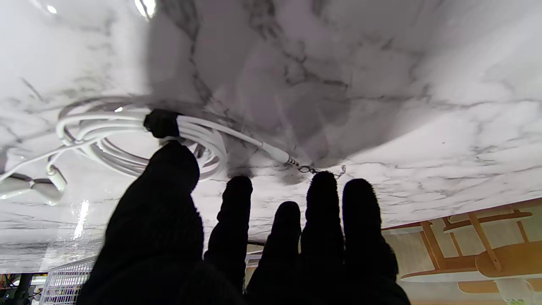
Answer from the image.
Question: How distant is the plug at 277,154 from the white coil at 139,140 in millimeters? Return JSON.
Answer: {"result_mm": 68}

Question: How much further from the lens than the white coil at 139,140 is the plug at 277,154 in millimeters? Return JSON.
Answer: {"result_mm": 22}

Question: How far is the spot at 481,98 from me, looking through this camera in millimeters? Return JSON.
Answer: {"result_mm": 100}

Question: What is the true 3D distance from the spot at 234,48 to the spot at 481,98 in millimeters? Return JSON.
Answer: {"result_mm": 109}

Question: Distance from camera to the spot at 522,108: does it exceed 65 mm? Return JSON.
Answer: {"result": true}

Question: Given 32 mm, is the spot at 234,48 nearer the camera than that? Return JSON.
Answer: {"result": false}

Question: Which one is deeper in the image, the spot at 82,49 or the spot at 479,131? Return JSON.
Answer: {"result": "spot at 479,131"}

